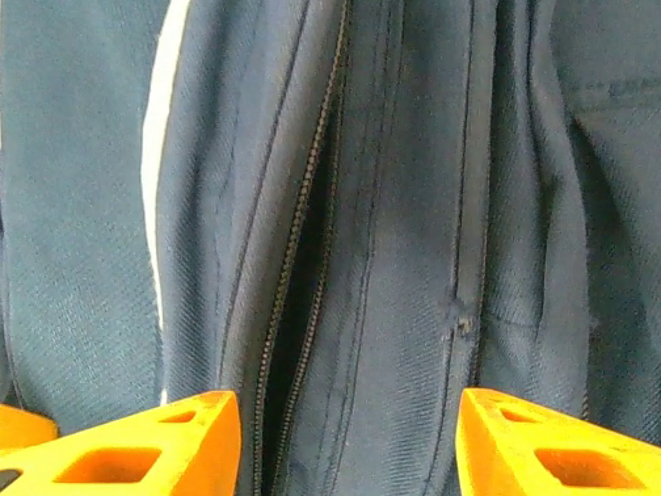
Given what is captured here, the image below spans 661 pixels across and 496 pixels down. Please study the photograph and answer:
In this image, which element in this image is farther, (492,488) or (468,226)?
(468,226)

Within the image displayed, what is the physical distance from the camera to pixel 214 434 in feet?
0.27

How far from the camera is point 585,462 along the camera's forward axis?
0.07 m

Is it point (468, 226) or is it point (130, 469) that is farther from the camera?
point (468, 226)

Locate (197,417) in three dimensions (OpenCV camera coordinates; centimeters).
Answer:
(-2.0, 2.6, 8.1)

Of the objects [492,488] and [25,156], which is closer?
[492,488]

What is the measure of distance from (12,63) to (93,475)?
0.17 m

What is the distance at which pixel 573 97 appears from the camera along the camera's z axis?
0.465ft

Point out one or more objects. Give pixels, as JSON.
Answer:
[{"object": "gaping zipper", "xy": [286, 310]}]

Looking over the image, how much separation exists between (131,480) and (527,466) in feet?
0.18

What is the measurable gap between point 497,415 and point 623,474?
0.061ft

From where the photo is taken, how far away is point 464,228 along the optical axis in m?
0.13

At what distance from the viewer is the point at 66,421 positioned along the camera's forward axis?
0.21 metres

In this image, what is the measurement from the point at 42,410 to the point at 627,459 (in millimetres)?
218

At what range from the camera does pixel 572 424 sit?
0.08m

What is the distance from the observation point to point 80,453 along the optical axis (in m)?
0.07

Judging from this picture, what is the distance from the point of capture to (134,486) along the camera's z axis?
63 mm

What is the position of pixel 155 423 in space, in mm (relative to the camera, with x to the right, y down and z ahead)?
(-26, 26, 79)
